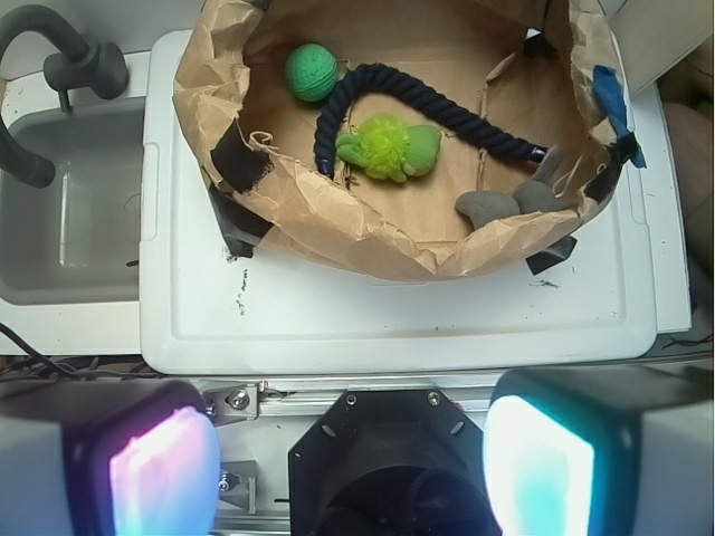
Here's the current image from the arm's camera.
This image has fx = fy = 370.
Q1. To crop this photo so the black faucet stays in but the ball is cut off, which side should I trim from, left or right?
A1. right

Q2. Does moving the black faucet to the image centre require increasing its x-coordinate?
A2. yes

